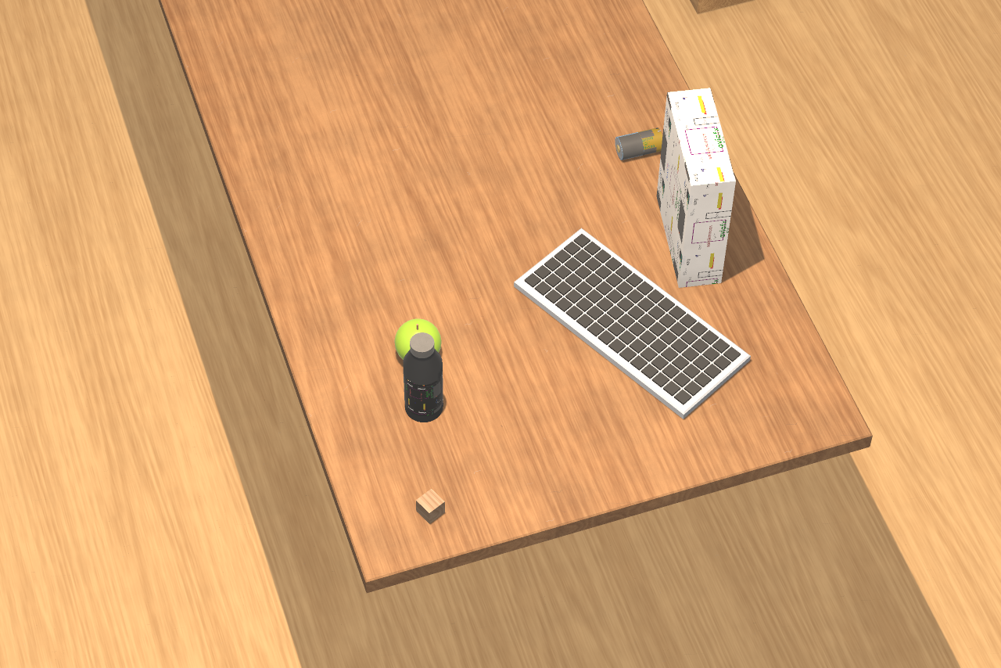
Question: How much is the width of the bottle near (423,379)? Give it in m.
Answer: about 0.05 metres

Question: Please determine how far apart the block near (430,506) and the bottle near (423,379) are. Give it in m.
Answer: about 0.16 metres

